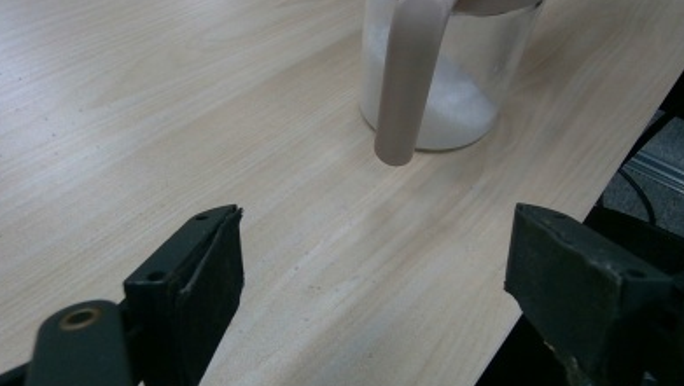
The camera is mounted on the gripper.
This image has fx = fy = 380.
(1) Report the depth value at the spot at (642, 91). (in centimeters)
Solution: 24.5 centimeters
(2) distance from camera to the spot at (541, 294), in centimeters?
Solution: 8.3 centimeters
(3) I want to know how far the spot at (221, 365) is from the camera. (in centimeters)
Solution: 13.7 centimeters
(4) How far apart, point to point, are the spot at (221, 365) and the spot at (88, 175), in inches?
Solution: 4.9 inches
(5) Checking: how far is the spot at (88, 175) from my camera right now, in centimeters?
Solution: 19.2 centimeters
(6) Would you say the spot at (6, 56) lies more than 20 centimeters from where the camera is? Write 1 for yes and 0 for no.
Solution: 1
